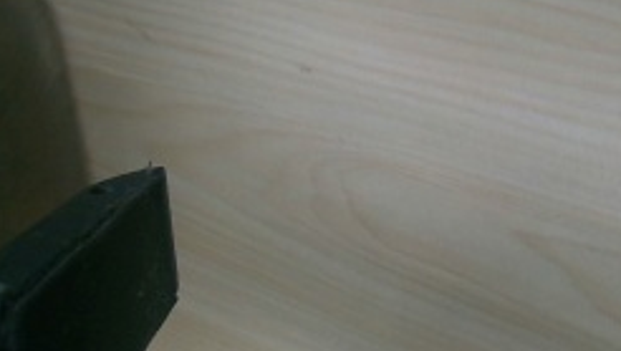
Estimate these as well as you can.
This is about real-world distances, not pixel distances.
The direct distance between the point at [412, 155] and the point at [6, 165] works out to 17.8 cm.
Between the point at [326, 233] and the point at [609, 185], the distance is 10.8 cm.
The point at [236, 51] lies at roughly 25.7 cm from the camera.
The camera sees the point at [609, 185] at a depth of 19.1 cm.
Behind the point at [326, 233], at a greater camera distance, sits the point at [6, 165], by 4.5 cm.
